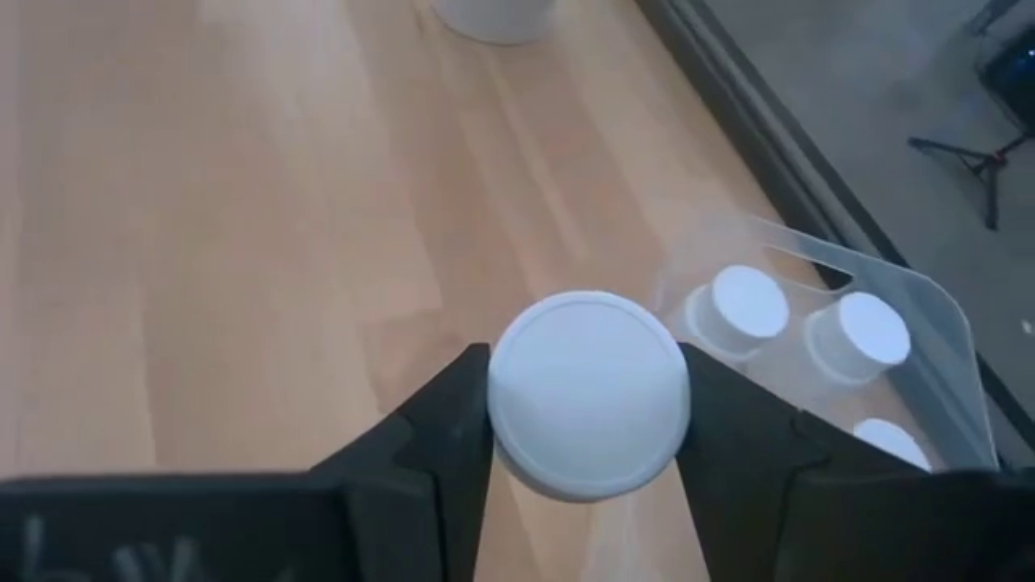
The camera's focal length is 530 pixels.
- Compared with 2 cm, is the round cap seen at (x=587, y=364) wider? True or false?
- True.
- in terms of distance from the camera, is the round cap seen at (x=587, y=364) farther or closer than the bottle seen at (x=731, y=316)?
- Closer.
